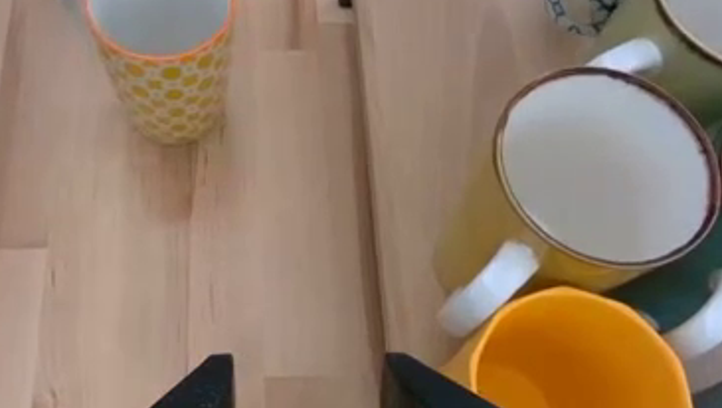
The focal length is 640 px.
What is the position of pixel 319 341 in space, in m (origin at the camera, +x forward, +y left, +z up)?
(0.396, 0.026, -0.086)

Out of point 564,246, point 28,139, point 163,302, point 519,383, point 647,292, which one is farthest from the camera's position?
point 28,139

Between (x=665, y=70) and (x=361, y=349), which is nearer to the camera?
(x=665, y=70)

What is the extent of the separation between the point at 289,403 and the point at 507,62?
26.5cm

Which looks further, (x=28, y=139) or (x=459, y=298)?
(x=28, y=139)

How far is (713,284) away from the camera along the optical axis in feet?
0.985

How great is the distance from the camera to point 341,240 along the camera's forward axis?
0.429 meters

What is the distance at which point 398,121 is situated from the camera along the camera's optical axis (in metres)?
0.423

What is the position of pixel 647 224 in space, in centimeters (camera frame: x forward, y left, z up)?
(28.3, -11.5, -1.0)

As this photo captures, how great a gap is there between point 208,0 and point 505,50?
201 mm

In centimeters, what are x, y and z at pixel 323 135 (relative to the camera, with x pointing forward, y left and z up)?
(46.2, 2.8, 4.7)

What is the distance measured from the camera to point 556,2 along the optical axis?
418 mm

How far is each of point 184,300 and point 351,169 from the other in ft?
0.481

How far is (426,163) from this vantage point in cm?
41.3

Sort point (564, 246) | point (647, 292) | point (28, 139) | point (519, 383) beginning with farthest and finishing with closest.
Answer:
1. point (28, 139)
2. point (519, 383)
3. point (647, 292)
4. point (564, 246)

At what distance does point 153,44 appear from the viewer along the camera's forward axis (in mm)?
412

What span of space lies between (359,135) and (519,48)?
120 mm

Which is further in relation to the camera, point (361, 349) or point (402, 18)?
point (402, 18)

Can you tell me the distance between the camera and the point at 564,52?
47.1 cm

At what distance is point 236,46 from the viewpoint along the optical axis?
1.586ft

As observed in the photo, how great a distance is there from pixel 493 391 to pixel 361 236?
5.33 inches

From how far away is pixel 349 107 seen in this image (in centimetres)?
47.7

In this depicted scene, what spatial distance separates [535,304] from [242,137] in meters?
0.247
